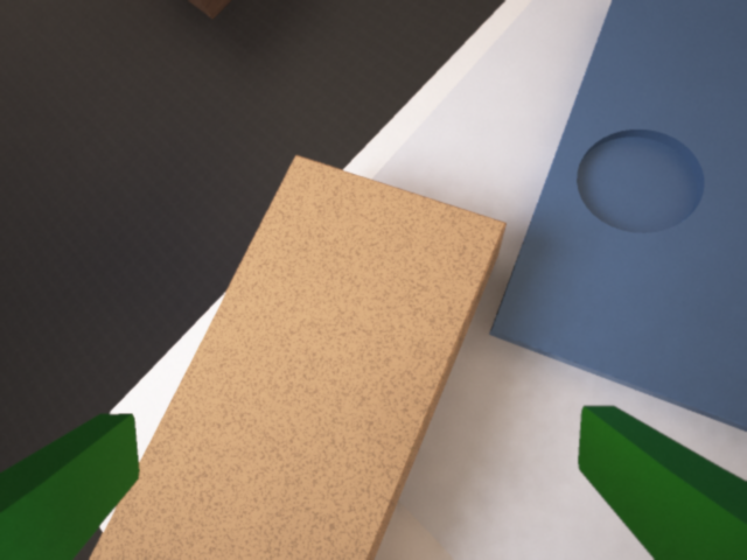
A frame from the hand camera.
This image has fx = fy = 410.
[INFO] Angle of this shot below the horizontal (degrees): 71 deg
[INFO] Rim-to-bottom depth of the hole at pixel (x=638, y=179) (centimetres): 0.6 cm
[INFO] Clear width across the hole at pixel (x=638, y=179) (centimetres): 4.9 cm
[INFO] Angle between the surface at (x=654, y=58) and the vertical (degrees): 90 deg
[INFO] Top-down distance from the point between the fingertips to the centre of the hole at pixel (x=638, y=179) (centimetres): 14.2 cm
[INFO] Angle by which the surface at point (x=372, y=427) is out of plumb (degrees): 90 deg
